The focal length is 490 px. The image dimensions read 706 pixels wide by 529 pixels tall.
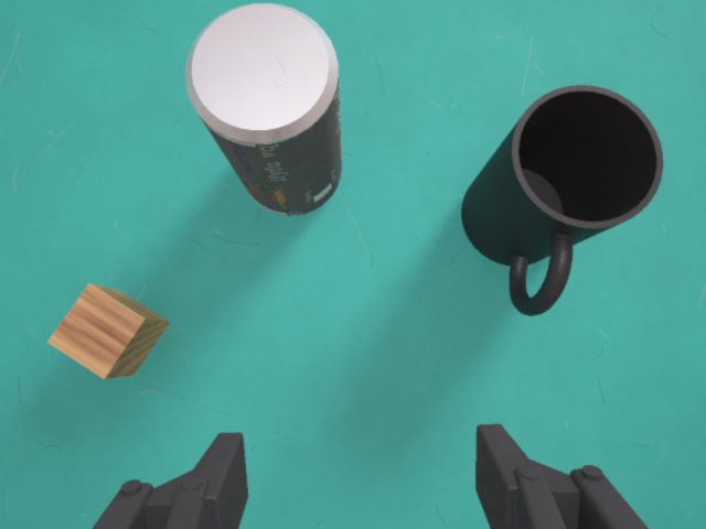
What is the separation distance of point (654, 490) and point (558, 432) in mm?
65

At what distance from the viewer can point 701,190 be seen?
327 mm

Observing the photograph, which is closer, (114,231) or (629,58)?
(114,231)

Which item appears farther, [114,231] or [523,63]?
[523,63]

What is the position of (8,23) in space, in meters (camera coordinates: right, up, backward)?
(-0.242, 0.170, -0.344)

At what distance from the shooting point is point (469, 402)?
30.2 cm

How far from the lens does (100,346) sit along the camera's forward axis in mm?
269

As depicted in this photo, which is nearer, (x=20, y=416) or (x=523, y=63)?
(x=20, y=416)

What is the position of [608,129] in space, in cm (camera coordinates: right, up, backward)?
(12.9, 6.8, -24.7)

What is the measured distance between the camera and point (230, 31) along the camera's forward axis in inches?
8.24

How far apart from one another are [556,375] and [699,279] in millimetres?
115

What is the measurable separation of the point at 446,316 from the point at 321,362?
0.08 metres

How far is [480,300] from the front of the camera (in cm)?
31.3

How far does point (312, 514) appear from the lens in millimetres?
291

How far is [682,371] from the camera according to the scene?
1.006 feet

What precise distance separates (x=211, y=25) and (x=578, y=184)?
0.22 metres

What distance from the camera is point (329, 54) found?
20.9 cm
